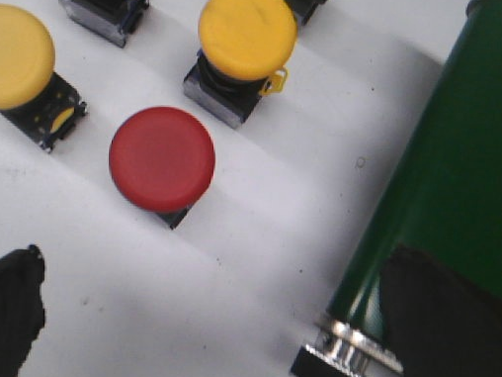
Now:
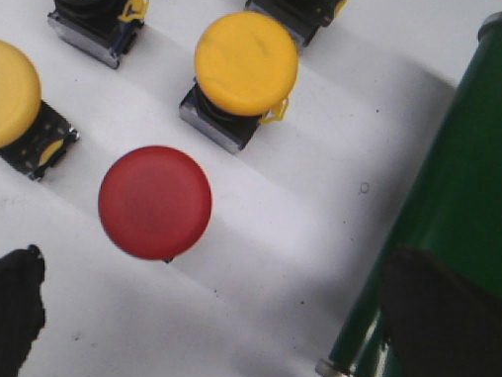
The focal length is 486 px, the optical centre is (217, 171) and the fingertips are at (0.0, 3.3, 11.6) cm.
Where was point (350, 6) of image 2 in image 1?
out of view
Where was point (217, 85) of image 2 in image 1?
[220, 51]
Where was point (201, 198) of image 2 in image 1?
[205, 155]
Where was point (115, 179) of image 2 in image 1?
[124, 136]
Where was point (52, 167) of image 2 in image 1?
[62, 140]
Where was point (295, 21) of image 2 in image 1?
out of view
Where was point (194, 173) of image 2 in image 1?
[198, 132]
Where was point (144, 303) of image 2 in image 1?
[149, 270]
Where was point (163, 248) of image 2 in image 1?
[169, 201]
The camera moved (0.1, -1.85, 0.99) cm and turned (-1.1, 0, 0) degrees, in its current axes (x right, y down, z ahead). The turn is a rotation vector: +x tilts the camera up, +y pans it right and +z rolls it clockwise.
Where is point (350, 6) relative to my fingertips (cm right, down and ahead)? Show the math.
Match in image 1: out of view, so can't triangulate
Depth by eye ≈ 26.7 cm
Right of the camera = (x - centre x) × depth / focal length = (350 - 217) × 26.7 / 486 = 7.3 cm
Down from the camera = (y - centre y) × depth / focal length = (6 - 171) × 26.7 / 486 = -9.1 cm
Offset = (right, down, depth) - fingertips = (7.3, -9.1, 26.7) - (0.0, 3.3, 11.6) = (7.3, -12.4, 15.1) cm
Would the fingertips close on that exact spot? no
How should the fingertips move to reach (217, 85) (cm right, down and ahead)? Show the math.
Match in image 1: (220, 51)
Lens distortion: small
With the camera's turn undone = (220, 51) rotated by (1.1, 0, 0) degrees = (220, 41)
Disparity in y = 41 - 85 = -44 px
Pixels from centre = 41 - 171 = -130 px
Depth = (focal length × move down - pixels from centre × move ahead) / disparity = (486 × (-1.85) - (-130) × 0.99) / (-44) = (-899.1 - (-128.7)) / (-44) = -770.4 / (-44) = 17.5 cm
Right of the camera = (x - centre x) × depth / focal length = (217 - 217) × 17.5 / 486 = 0.0 cm
Down from the camera = (y - centre y) × depth / focal length = (85 - 171) × 17.5 / 486 = -3.1 cm
Offset = (right, down, depth) - fingertips = (0.0, -3.1, 17.5) - (0.0, 3.3, 11.6) = (0.0, -6.4, 5.9) cm
Would the fingertips close on that exact spot? no
